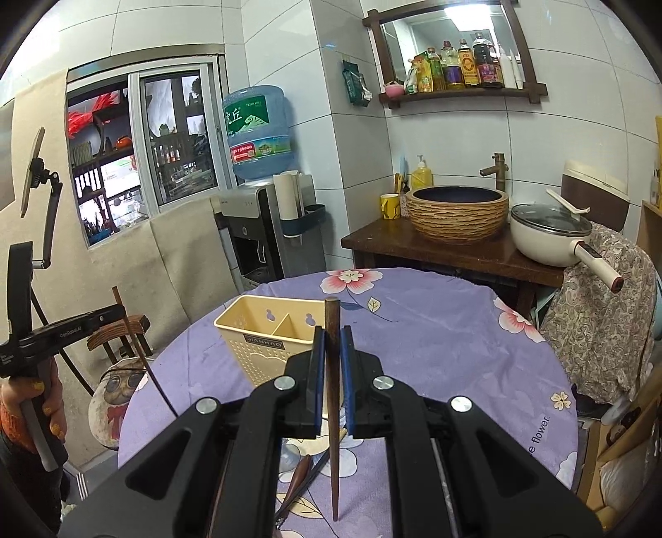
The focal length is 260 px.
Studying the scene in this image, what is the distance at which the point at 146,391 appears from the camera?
36.0cm

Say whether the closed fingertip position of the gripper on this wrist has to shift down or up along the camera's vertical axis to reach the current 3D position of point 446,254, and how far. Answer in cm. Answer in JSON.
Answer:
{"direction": "up", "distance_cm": 7.5}

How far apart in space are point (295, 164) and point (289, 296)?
0.669 meters

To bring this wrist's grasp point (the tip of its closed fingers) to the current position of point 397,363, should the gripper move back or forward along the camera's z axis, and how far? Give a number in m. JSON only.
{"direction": "forward", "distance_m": 0.251}

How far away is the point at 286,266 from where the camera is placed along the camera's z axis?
40.53 inches

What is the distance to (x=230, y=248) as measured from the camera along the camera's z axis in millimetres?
1170

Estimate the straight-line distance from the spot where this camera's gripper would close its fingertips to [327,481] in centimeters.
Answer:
23.4

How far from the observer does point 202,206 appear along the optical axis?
40.39 inches

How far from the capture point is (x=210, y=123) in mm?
972

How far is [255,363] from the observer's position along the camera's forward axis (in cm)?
29.9

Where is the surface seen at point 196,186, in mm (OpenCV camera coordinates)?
(-635, -385, 1046)

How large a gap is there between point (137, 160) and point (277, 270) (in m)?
0.788

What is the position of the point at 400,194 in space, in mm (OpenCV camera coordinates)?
(322, -337, 1113)

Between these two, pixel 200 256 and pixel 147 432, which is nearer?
pixel 147 432

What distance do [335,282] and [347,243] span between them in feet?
1.188

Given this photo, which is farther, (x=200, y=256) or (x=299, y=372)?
(x=200, y=256)

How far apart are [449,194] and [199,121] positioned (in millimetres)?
1220

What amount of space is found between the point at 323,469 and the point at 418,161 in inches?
47.73

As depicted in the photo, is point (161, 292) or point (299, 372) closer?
point (299, 372)

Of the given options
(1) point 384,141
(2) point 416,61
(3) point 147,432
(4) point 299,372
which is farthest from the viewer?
(1) point 384,141

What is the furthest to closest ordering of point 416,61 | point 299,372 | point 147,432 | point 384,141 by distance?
1. point 384,141
2. point 416,61
3. point 147,432
4. point 299,372

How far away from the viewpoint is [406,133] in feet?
3.498

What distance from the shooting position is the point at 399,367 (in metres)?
0.371

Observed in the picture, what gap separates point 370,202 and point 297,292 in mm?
645

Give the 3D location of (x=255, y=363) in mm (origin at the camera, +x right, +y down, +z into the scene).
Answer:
(-95, 122, 298)

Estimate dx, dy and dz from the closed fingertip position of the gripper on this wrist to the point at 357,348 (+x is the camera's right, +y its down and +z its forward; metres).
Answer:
(0.047, 0.107, 0.303)

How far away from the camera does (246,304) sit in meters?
0.341
